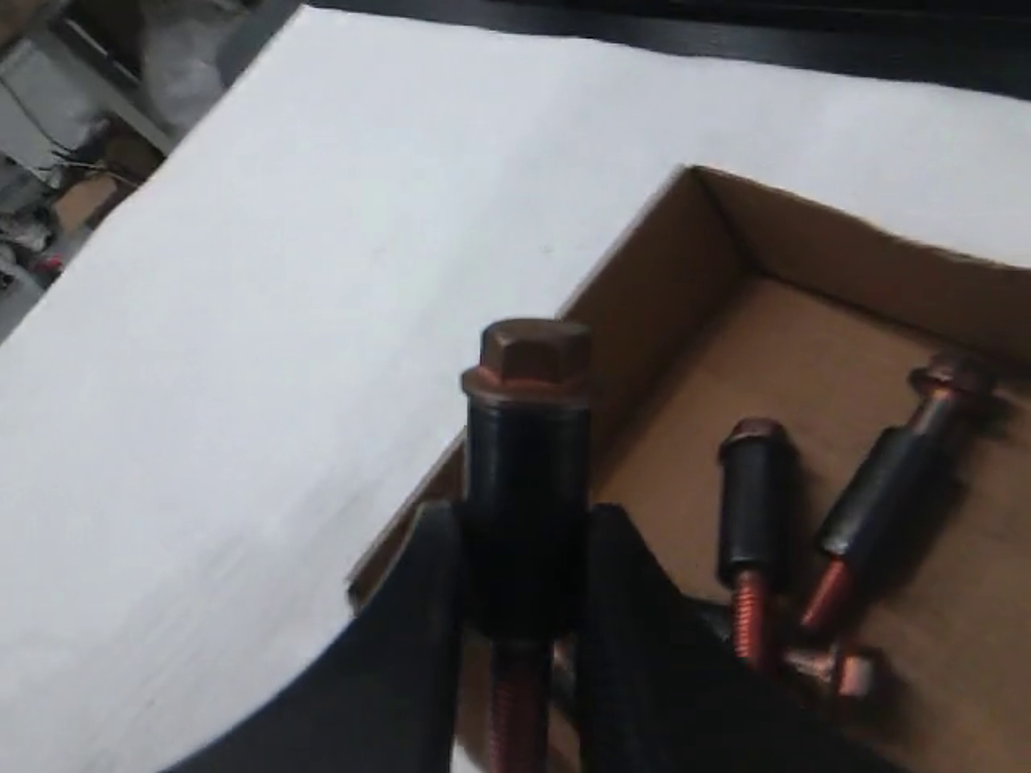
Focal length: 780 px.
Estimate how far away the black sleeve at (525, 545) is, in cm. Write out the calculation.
Actual span: about 1.6 cm
Edge pixels: (465, 544), (586, 546)
Apparent span = sqrt((586 - 465)^2 + (546 - 544)^2) = 121 px
Depth = focal length * actual span / apparent span = 780 * 1.6 / 121 = 10.3 cm
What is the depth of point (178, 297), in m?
0.451
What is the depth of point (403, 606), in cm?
8.6
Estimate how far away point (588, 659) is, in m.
0.091
